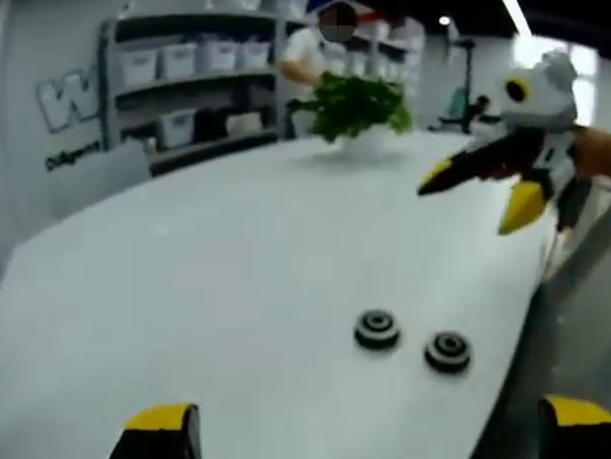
[request] Is it the point at (498,277) or the point at (390,161) that's farther from the camera? Use a full sentence.
[reply] Of the point at (498,277) and the point at (390,161), the camera is farther from the point at (390,161).
[request] How far from the camera would you say the point at (442,93) is? Use a full sentence.
[reply] The estimated depth of the point at (442,93) from the camera is 434.7 centimetres.
[request] Distance of the point at (175,195) from the lens? Use a full sentence.
[reply] In camera coordinates, the point at (175,195) has a depth of 80.8 centimetres.
[request] i need the depth for the point at (488,252)
Use a full sentence.
[reply] The distance from the camera to the point at (488,252) is 40.0 centimetres.
[request] Distance of the point at (466,297) from the lens? Use a full sentence.
[reply] In this image, the depth of the point at (466,297) is roughly 31.2 centimetres.
